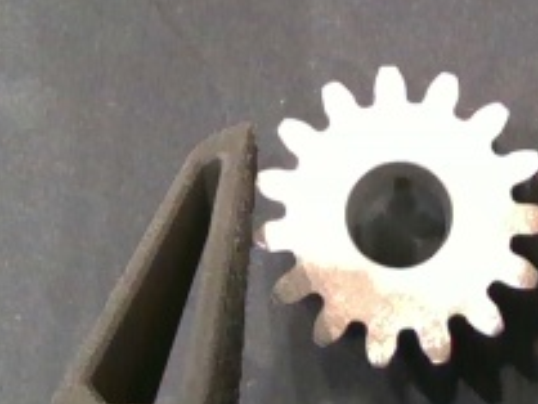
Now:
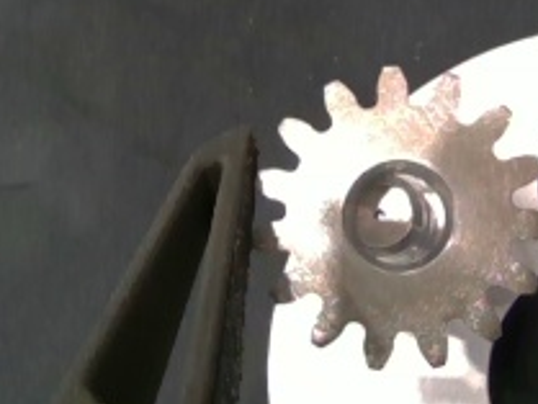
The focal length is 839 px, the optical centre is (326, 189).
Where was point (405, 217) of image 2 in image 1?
moved
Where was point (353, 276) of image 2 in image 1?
moved
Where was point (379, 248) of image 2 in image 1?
moved
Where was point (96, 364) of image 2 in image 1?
on the gripper
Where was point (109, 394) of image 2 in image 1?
on the gripper
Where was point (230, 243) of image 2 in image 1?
on the gripper
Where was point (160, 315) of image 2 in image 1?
on the gripper
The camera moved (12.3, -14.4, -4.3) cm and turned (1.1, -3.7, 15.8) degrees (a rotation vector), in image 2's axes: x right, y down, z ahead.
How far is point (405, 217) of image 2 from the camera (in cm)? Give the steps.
Same point in image 1: it moved, so can't triangulate
Depth: about 11.7 cm
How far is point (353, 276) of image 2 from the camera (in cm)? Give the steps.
Same point in image 1: it moved, so can't triangulate
Depth: about 10.9 cm
